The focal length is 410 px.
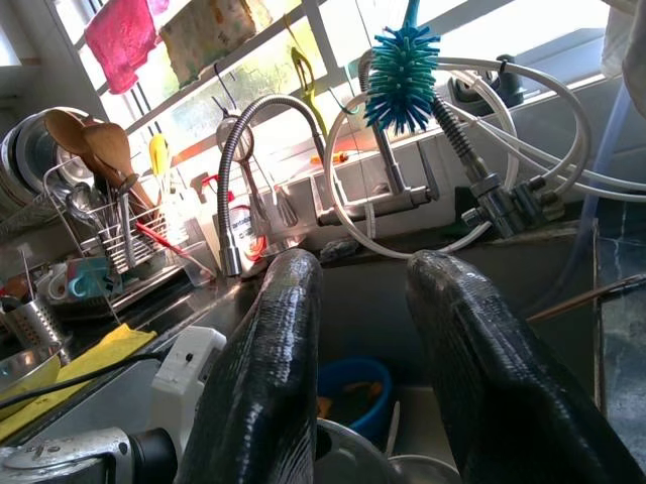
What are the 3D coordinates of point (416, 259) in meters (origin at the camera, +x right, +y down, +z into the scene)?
(0.023, 0.006, 0.096)

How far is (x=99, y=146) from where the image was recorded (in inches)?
27.41

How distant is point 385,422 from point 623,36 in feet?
1.652

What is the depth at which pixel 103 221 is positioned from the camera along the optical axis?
0.746m

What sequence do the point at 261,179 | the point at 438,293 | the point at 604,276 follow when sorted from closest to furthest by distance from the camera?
the point at 438,293 < the point at 604,276 < the point at 261,179

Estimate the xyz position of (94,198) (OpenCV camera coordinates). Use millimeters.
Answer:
(-422, -64, 740)

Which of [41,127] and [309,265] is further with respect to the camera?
[41,127]

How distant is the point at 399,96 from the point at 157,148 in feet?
2.063

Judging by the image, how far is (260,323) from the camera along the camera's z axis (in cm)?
6.5

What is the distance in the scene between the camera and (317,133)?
1.895 ft

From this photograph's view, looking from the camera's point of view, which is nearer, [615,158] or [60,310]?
[615,158]

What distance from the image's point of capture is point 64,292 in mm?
830

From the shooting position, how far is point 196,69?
0.716m

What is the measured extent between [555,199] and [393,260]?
0.256 metres

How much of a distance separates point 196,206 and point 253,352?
786 mm

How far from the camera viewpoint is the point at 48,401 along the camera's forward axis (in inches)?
19.71

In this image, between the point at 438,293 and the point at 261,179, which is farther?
the point at 261,179

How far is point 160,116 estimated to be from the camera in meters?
0.831

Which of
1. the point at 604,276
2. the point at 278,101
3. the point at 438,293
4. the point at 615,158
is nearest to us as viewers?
the point at 438,293

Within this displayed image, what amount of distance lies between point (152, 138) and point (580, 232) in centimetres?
75.9

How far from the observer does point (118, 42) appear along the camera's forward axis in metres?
0.805

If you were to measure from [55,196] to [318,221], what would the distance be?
1.692 feet

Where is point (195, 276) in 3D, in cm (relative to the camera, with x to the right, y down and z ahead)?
(-25.7, 9.0, 81.5)
